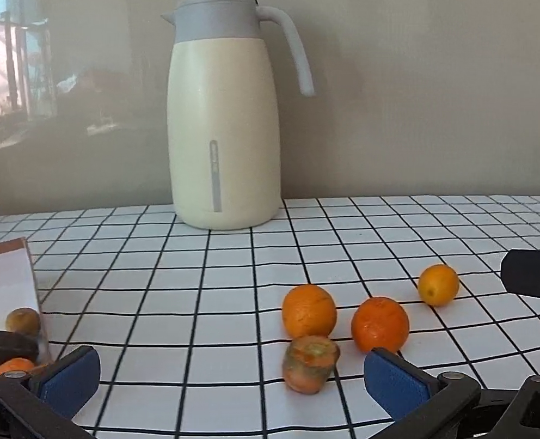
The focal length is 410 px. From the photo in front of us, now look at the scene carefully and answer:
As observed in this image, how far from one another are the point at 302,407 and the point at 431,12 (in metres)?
0.562

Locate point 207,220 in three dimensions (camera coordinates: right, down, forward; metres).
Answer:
(-0.070, 0.001, 0.453)

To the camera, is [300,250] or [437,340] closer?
[437,340]

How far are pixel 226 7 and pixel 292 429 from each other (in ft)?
1.291

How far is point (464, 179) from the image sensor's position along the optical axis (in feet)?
1.972

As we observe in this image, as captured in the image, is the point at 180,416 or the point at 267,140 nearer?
the point at 180,416

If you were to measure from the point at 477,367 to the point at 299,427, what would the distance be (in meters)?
0.130

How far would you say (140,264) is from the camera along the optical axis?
382 millimetres

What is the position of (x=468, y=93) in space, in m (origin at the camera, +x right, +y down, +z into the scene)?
(0.310, -0.198, 0.559)

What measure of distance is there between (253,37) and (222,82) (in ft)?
0.212

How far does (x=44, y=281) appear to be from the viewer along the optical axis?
13.74 inches

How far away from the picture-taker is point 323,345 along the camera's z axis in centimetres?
23.1

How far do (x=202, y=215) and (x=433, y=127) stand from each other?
0.373 metres

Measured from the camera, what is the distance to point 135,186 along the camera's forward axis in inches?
22.70

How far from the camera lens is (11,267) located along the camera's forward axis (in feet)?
1.065

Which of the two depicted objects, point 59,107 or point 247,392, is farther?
point 59,107

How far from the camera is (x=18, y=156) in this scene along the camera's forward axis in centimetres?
54.8

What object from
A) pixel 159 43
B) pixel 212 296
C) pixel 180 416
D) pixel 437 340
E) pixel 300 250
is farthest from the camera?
pixel 159 43

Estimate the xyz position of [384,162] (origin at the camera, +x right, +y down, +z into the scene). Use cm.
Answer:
(17.0, -8.6, 58.7)

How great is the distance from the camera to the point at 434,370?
23.6 centimetres

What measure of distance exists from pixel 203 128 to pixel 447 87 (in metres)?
0.381

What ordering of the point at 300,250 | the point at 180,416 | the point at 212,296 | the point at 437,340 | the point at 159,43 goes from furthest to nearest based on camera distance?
the point at 159,43 > the point at 300,250 > the point at 212,296 > the point at 437,340 > the point at 180,416

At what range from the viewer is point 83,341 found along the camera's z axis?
0.868ft
